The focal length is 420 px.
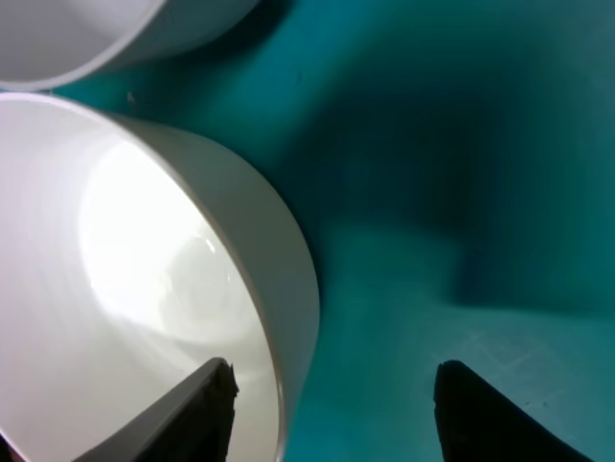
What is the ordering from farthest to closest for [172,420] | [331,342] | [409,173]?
[331,342]
[409,173]
[172,420]

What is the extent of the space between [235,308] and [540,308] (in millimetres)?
91

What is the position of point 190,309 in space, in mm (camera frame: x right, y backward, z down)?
(-40, -146, 27)

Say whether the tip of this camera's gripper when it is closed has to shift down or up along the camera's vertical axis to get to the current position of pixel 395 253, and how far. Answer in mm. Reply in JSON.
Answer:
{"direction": "up", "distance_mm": 28}

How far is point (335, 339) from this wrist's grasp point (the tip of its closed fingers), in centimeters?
3.9

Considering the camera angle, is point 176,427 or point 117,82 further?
point 117,82

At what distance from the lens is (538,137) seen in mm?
94

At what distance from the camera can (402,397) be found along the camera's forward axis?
12.9cm

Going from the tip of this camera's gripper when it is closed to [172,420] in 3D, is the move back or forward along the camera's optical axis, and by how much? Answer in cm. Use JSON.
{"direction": "back", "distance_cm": 3.0}

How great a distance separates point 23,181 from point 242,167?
6.7 centimetres

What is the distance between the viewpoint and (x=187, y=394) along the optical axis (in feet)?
0.245

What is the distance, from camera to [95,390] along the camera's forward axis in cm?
14.8

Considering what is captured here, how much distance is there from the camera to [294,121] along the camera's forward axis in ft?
0.388

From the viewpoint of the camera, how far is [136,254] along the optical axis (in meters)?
0.148

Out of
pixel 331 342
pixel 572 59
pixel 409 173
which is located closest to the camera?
pixel 572 59

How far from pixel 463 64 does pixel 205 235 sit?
0.088 metres

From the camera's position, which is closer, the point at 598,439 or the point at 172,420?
the point at 172,420

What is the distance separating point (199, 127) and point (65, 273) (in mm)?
72

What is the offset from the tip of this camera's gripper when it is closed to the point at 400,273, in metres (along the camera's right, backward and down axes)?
(0.021, -0.023, -0.022)

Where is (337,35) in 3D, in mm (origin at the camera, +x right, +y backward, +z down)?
(8, -107, -51)

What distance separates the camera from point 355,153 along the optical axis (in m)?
0.114

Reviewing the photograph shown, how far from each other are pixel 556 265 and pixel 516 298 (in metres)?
0.013

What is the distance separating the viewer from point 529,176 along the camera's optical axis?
97 mm

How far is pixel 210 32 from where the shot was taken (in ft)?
0.345

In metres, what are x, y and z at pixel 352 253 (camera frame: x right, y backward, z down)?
(0.014, -0.122, 0.007)

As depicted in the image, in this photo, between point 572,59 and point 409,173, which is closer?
point 572,59

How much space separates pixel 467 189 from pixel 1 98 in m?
0.109
